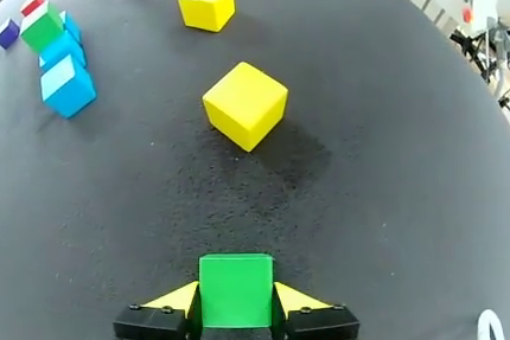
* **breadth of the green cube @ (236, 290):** 0.029 m
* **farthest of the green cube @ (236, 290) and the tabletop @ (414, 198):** The tabletop
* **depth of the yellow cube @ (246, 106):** 0.113 m
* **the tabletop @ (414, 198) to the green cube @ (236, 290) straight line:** 0.119 m
